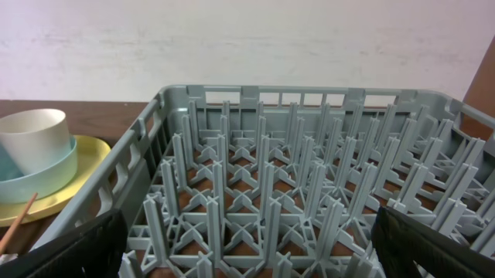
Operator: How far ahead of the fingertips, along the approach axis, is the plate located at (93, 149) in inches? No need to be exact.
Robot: approximately 12 inches
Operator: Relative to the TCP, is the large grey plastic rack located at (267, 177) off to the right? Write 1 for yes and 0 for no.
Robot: 1
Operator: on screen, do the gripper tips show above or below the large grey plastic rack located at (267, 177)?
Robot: below
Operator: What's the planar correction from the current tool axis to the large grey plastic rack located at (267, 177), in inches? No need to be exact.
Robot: right: 1 inch, down: 3 inches
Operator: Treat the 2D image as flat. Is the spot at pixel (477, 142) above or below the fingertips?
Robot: above
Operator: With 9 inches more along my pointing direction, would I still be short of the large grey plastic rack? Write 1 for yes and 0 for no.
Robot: 0
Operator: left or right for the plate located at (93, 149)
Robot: left
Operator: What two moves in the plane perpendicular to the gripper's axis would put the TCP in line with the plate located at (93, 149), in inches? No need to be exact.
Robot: left: 10 inches, down: 5 inches
